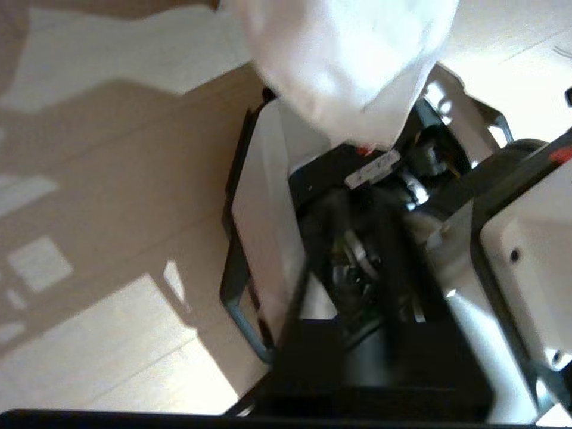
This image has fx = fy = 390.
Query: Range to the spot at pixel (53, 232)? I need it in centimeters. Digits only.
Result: 67.9
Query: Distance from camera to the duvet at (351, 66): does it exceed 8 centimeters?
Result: yes
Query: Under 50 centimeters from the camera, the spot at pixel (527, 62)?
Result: no
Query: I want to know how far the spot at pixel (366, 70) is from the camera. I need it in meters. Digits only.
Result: 0.174
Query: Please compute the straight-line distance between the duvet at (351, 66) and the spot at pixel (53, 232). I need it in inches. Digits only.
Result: 26.1
